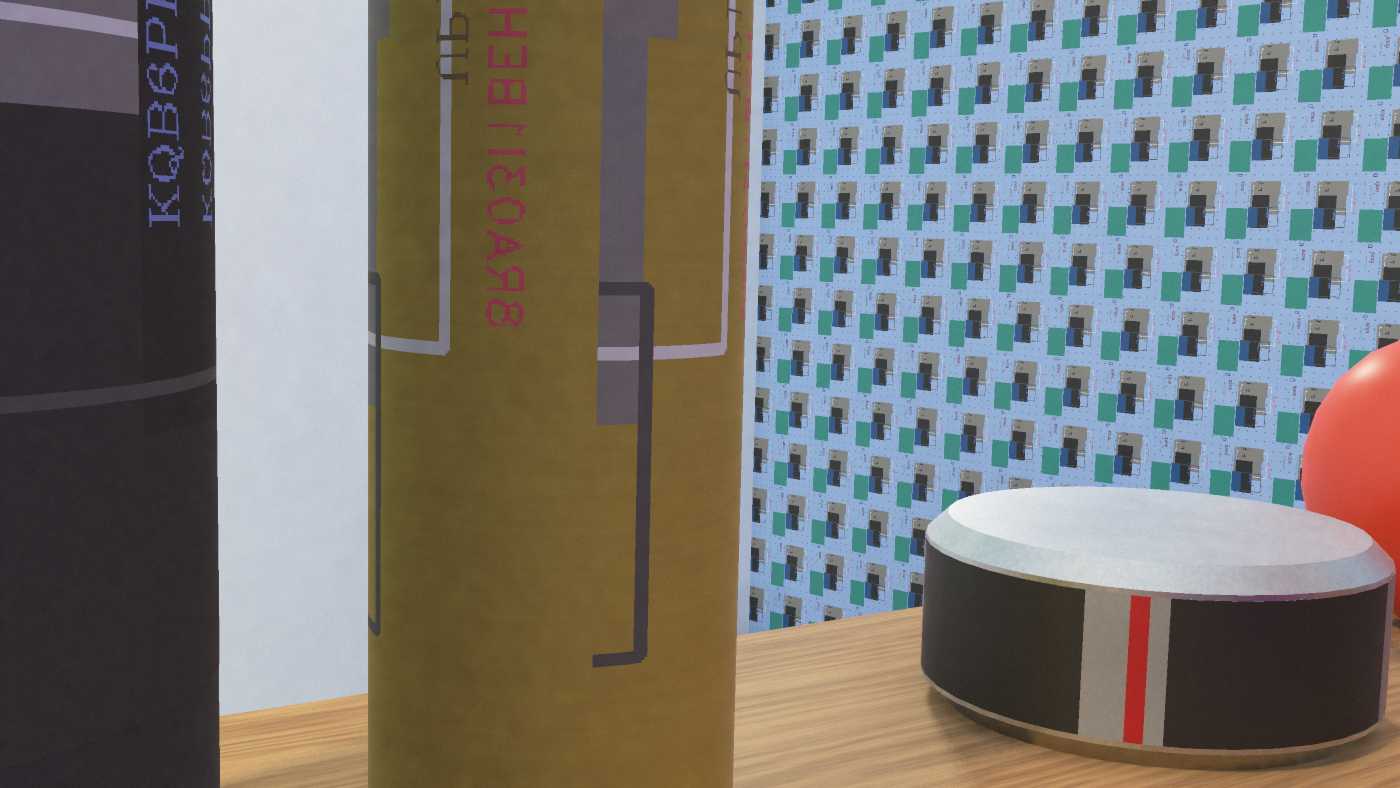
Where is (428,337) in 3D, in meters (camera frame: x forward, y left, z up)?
(0.200, 0.035, 0.007)

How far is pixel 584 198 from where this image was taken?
19.4 cm

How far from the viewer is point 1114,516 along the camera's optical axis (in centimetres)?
29.9

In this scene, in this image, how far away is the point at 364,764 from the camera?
25.5 centimetres

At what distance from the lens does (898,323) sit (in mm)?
4438

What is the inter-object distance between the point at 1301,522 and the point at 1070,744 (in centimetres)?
7.1

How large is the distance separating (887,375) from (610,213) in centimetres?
431.7

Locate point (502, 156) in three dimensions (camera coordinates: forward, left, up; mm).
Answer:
(193, 25, 29)

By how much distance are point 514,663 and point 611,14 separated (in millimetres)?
83

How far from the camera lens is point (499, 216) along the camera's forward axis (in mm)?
194

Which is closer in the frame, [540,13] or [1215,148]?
[540,13]

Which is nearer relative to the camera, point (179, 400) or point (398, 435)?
point (179, 400)

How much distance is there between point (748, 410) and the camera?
4830mm

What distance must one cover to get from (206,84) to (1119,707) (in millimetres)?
177

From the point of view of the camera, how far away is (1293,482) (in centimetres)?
365.4

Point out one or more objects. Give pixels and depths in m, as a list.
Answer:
- can (1158, 625): 0.256 m

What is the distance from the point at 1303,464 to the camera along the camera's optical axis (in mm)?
370

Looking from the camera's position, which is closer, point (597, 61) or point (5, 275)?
point (5, 275)
